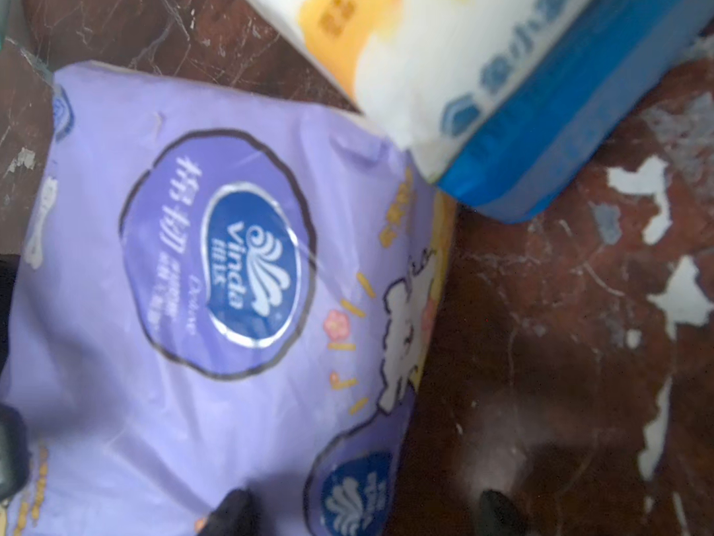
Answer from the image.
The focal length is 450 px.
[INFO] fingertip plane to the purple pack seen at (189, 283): 1.7 cm
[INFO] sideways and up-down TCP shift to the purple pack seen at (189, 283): Left 3.7 cm, up 4.2 cm
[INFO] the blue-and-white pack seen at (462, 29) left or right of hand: Right
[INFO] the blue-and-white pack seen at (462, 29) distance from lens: 5.2 cm
